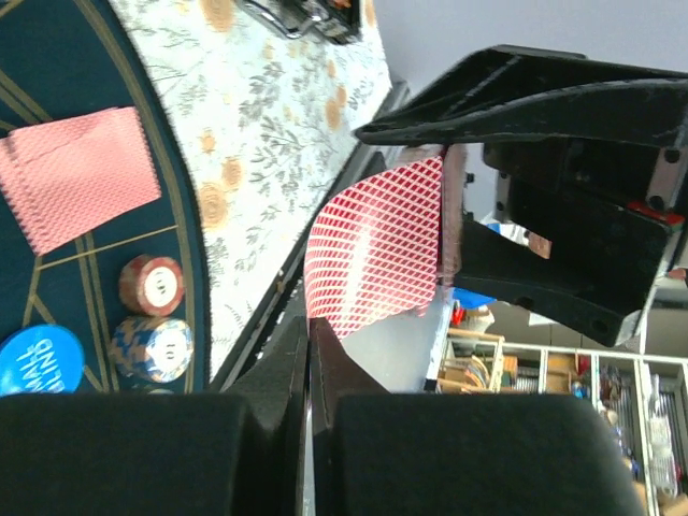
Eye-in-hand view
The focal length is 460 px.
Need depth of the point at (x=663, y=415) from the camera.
3699 mm.
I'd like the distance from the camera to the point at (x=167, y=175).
328 mm.
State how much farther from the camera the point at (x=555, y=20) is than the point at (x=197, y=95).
339 mm.
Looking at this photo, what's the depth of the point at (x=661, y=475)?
3385 mm.
